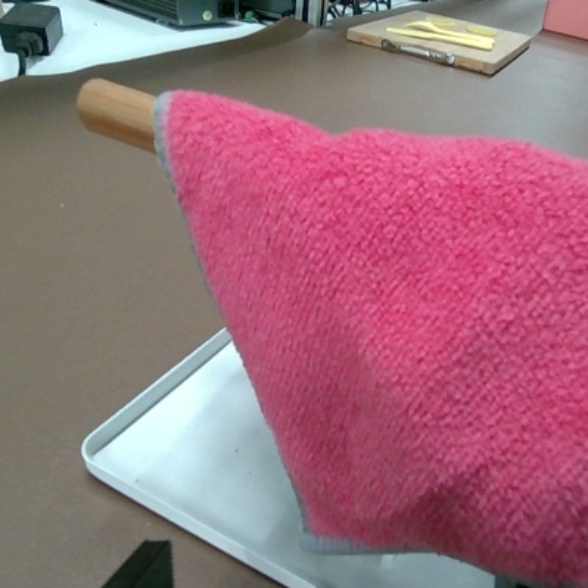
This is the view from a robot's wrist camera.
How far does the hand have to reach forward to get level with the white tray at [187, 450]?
6.6 cm
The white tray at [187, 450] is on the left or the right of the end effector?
left
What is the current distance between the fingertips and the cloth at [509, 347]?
9.0 cm
